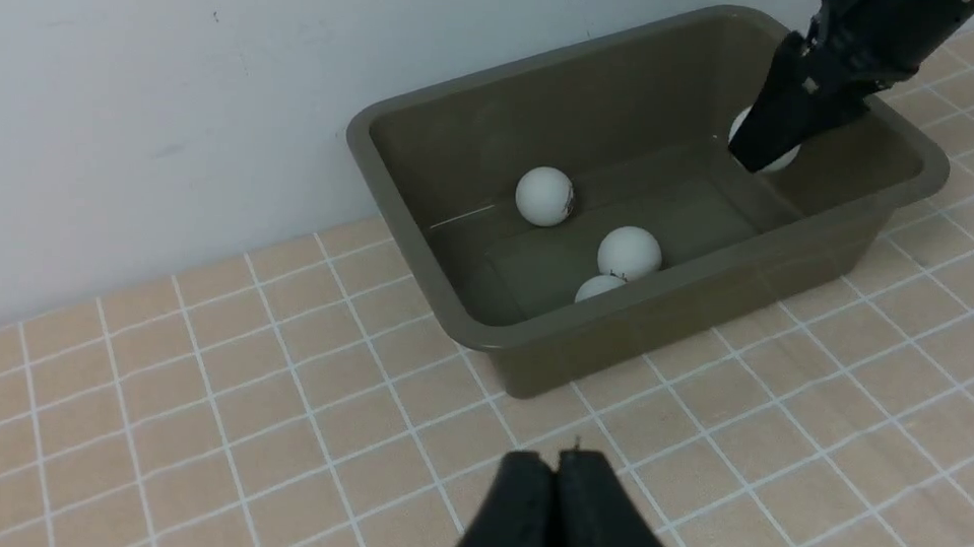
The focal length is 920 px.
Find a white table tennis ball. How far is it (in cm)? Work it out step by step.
Position in the image: (542, 196)
Opposite edges: (544, 166), (544, 226)
Size in pixels = 226 - 166 = 60 px
Actual size ≈ 4.0 cm
Depth = focal length × actual size / size in pixels = 920 × 4.0 / 60 = 61.3 cm
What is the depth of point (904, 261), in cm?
60.0
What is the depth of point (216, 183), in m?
0.590
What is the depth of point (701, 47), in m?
0.640
